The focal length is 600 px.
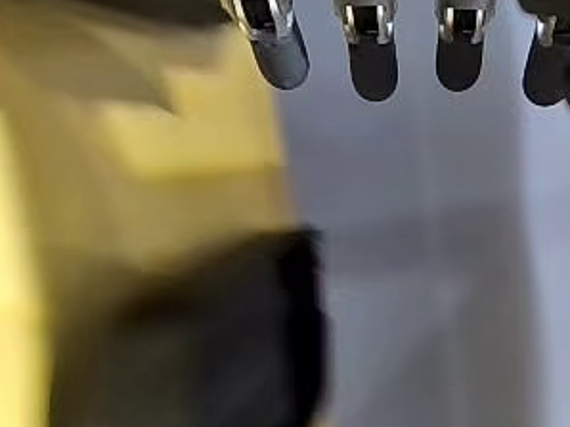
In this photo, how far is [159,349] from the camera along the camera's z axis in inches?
8.08

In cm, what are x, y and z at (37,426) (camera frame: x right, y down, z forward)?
(-7.4, 6.6, 20.2)

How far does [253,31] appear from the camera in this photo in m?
0.158

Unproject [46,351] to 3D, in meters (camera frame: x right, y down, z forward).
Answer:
(-0.075, 0.045, 0.212)

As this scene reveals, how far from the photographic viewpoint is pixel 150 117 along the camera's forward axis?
1.009 ft

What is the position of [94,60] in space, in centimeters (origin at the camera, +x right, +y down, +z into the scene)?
(-7.6, -6.2, 26.8)

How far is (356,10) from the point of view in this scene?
16.5cm

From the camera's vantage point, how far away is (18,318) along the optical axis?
20.3 cm

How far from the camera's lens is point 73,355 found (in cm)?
22.4

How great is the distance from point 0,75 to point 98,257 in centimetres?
7.2

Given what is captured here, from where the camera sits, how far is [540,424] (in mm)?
780

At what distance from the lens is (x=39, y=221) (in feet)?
0.722

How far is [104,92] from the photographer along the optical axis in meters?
0.271
